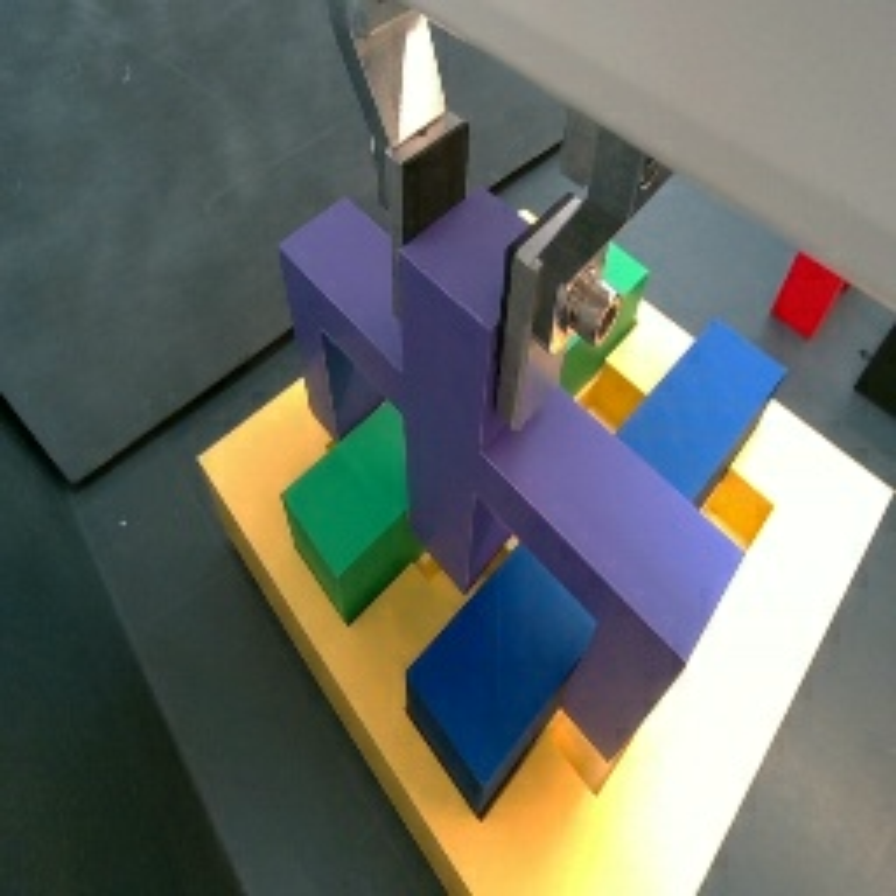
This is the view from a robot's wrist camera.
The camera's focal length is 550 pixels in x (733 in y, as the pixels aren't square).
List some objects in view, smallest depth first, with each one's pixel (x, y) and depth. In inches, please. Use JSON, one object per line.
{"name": "blue block", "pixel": [481, 694], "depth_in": 6.9}
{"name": "yellow base board", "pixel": [677, 789], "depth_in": 7.4}
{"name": "green block", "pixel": [348, 512], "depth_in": 8.3}
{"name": "blue block", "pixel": [694, 421], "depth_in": 9.1}
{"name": "green block", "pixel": [624, 274], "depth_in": 10.9}
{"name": "black block", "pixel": [876, 383], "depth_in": 13.6}
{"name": "red block", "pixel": [806, 295], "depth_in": 14.6}

